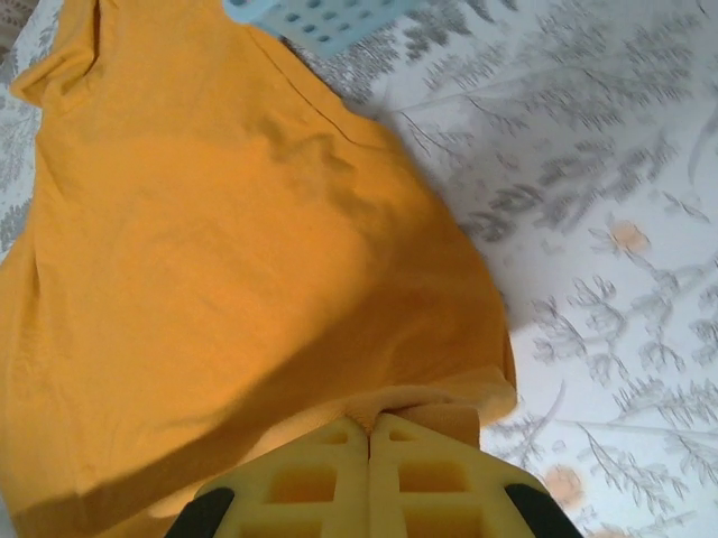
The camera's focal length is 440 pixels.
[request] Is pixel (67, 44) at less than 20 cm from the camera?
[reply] no
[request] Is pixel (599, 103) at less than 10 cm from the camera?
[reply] no
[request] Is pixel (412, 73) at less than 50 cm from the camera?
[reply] yes
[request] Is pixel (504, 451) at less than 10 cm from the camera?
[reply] no
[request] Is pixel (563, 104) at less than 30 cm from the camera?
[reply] yes
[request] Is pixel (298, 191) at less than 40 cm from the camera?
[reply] yes
